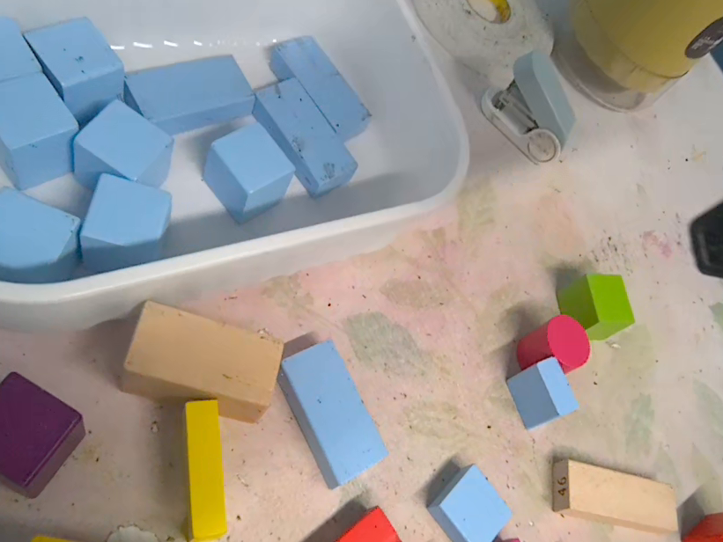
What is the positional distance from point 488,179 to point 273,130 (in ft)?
0.481

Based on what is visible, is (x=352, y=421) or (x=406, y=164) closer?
(x=352, y=421)

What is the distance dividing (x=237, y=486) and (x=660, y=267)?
1.083 feet

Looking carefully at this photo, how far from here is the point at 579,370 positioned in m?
0.352

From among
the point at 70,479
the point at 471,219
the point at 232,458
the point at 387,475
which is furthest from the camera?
the point at 471,219

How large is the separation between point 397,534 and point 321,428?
0.056 metres

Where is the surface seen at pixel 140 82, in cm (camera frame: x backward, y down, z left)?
(-30.7, -8.7, 10.8)

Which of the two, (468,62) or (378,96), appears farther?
(468,62)

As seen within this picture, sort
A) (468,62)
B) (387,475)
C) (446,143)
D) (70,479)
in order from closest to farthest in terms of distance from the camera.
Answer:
1. (70,479)
2. (387,475)
3. (446,143)
4. (468,62)

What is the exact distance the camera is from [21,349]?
10.04 inches

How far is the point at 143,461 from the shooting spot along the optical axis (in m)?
0.252

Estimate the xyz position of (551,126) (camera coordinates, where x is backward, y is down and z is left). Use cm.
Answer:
(-39.0, -8.9, -12.9)

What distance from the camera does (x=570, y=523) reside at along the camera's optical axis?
30.9 centimetres

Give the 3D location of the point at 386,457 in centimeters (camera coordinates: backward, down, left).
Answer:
(-28.8, 8.7, -1.3)

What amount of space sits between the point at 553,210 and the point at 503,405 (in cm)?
14.5

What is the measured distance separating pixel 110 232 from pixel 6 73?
80mm

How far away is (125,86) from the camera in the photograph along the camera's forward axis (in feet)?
1.004

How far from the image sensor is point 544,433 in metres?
0.326

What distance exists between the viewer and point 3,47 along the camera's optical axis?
10.78 inches

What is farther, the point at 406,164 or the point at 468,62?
the point at 468,62

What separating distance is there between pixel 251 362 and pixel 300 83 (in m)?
0.159

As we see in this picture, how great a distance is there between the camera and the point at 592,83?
45.6 cm

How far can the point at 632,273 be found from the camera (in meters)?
0.407
